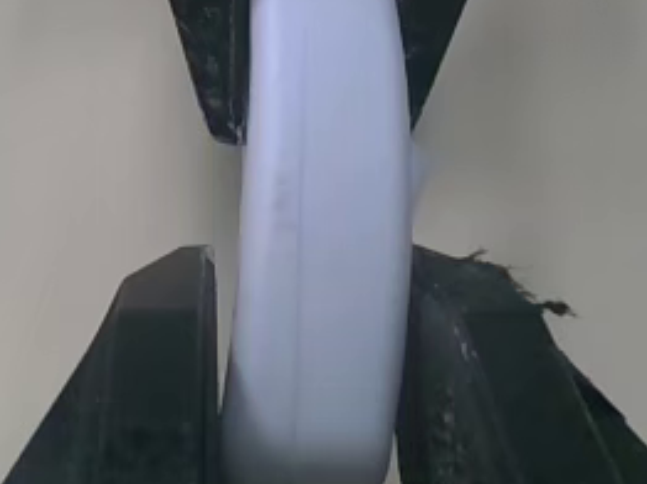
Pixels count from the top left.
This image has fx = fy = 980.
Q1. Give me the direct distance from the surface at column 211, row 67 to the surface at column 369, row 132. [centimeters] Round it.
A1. It comes to 2 centimeters.

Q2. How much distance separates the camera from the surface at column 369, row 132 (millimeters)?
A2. Roughly 81 millimeters.

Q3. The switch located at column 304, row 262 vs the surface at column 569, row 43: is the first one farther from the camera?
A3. Nope

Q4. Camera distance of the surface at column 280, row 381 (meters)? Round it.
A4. 0.08 meters or so.

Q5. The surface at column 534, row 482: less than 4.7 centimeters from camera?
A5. Nope

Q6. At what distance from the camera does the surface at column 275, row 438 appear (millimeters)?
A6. Close to 76 millimeters.

